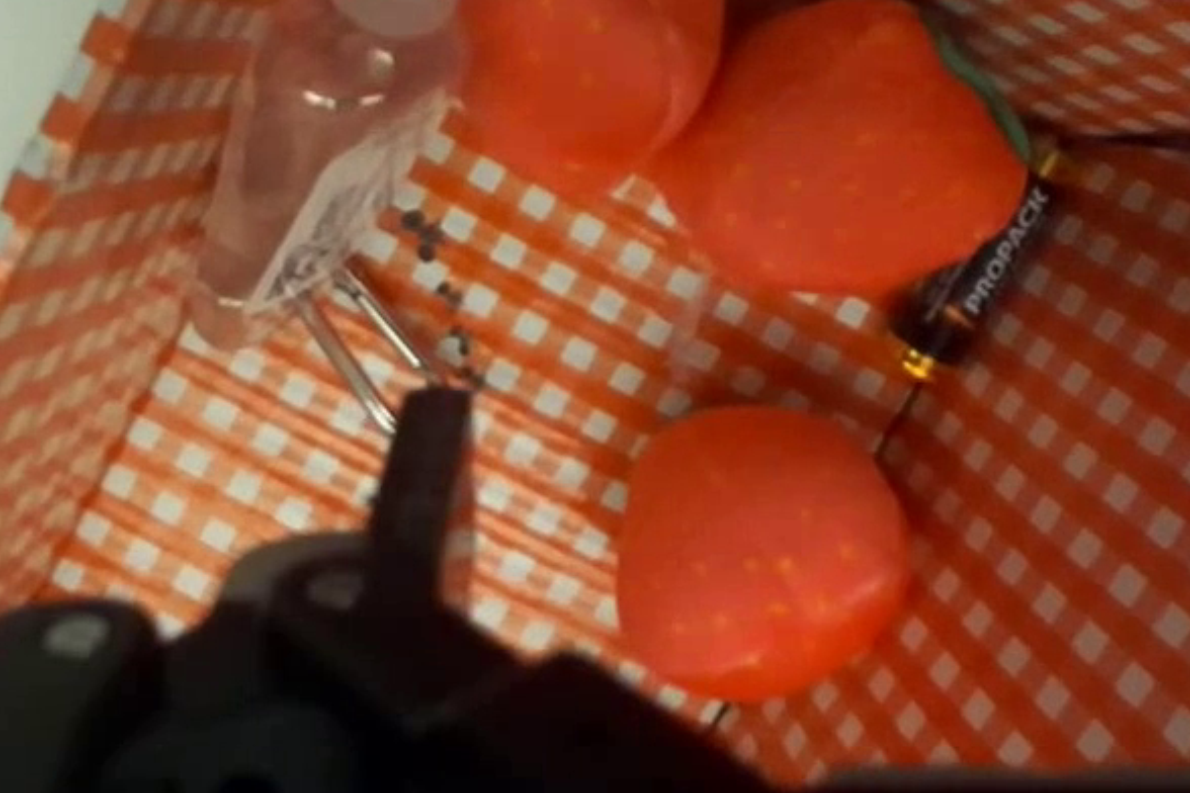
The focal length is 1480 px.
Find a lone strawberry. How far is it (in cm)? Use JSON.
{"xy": [761, 553], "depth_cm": 24.0}
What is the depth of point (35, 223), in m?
0.18
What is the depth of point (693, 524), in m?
0.25
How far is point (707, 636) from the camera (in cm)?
24.2
